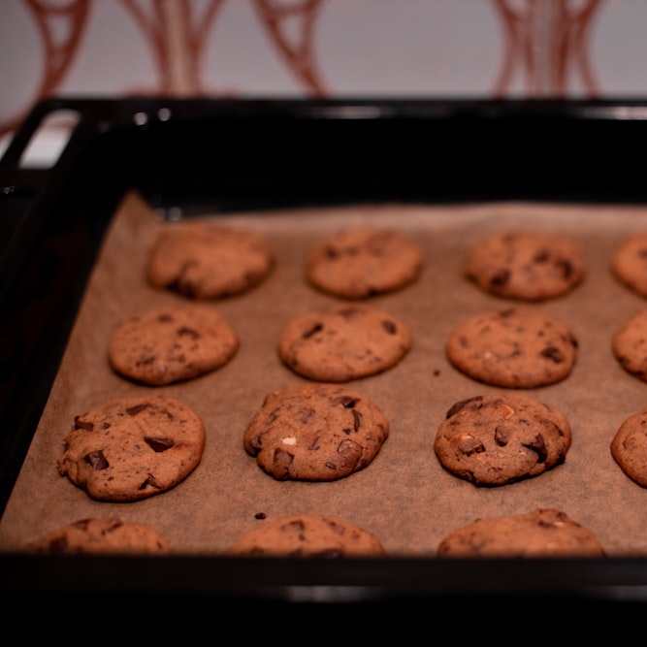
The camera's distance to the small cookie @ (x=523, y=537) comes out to sixty-three centimetres.
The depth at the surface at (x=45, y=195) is seventy-four centimetres.
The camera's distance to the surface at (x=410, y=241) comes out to eighty-three centimetres.
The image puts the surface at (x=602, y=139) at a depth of eighty-two centimetres.
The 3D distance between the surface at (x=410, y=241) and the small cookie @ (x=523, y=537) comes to twenty-five centimetres.
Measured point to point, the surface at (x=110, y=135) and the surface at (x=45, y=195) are seven centimetres apart.
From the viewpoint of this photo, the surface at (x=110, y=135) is eighty centimetres away.
